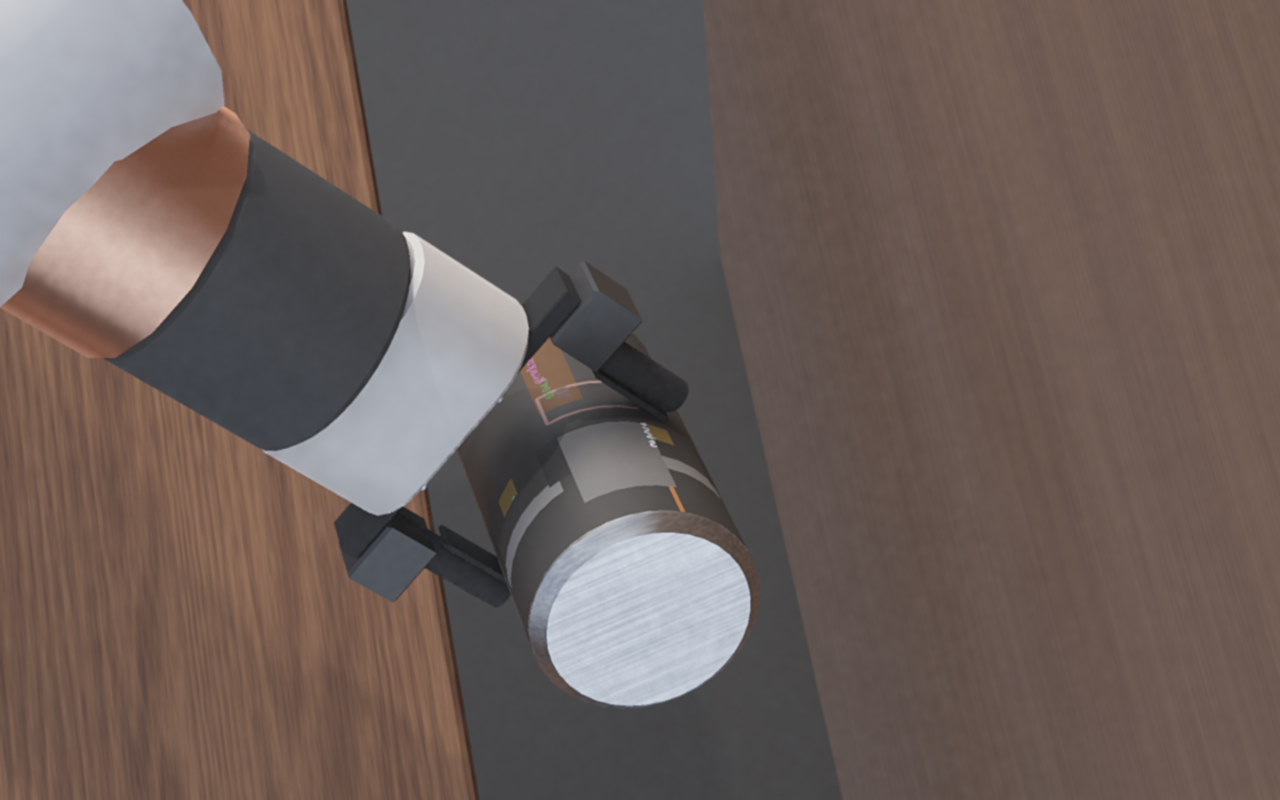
Prompt: Point [483, 451] or point [898, 60], which one's closer? Format: JSON
Response: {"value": "point [483, 451]"}

Prompt: Tell me which of point [259, 242] and point [692, 694] is more distant from the lens. Format: JSON
Response: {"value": "point [692, 694]"}

Prompt: the depth at the can near [609, 537]? I need it in cm. Format: JSON
Response: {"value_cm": 78}

Prompt: For the log: distance between point [898, 60] and the can near [609, 537]? I need it in cm. Format: JSON
Response: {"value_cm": 28}

Prompt: I'd like the distance from the camera to point [319, 324]. I need it in cm. Format: JSON
Response: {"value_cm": 75}

Prompt: What is the distance between the camera and point [1245, 462]? I need it in cm. Format: JSON
Response: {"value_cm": 60}

Prompt: What's the depth to point [279, 144]? I need it in cm. Format: JSON
Response: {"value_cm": 106}

Prompt: Determine the distance from point [259, 242] to point [319, 324]. I need it in cm. Format: JSON
Response: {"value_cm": 3}

